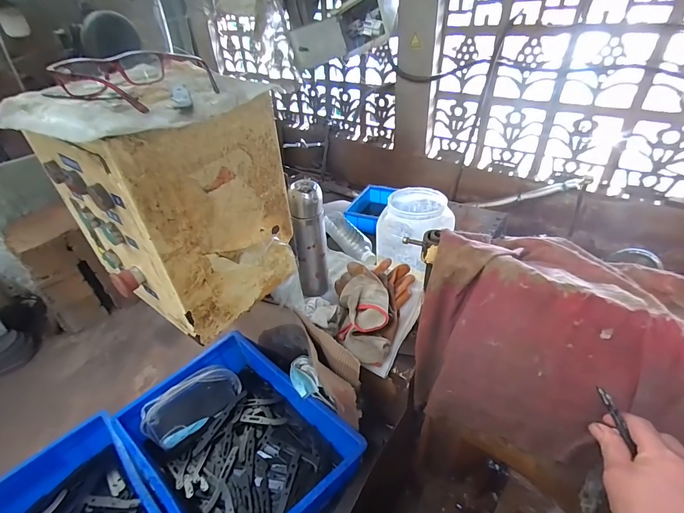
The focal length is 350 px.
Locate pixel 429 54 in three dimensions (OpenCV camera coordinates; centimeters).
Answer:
(55.7, -129.2, 226.7)

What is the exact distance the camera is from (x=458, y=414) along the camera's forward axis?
1.626 feet

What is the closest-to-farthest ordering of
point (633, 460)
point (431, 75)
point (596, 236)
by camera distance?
point (633, 460) < point (596, 236) < point (431, 75)

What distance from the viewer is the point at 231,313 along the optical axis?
503mm

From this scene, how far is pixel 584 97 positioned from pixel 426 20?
1.013 meters

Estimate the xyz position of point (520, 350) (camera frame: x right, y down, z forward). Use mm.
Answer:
(223, 118, 448)

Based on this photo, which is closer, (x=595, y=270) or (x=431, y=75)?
(x=595, y=270)

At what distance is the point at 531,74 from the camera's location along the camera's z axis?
6.609 feet

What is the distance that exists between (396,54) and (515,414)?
8.435ft

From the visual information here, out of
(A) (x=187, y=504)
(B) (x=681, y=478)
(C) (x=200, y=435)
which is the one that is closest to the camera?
(B) (x=681, y=478)

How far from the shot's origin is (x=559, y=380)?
0.425m

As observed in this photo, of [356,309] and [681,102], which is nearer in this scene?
[356,309]

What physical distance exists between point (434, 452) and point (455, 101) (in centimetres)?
230.0

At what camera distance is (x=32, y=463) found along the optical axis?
63.0 cm

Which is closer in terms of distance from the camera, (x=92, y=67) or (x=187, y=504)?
(x=92, y=67)

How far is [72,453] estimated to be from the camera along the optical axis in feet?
2.246

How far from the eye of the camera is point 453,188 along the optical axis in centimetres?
254.2

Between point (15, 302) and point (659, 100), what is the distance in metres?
3.324

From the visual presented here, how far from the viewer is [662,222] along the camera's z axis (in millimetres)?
1852

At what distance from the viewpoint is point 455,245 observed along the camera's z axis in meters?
0.504

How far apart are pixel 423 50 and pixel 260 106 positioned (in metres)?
2.271

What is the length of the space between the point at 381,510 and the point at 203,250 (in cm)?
55.4

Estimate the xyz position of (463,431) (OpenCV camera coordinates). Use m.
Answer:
(0.171, 0.247, 0.502)
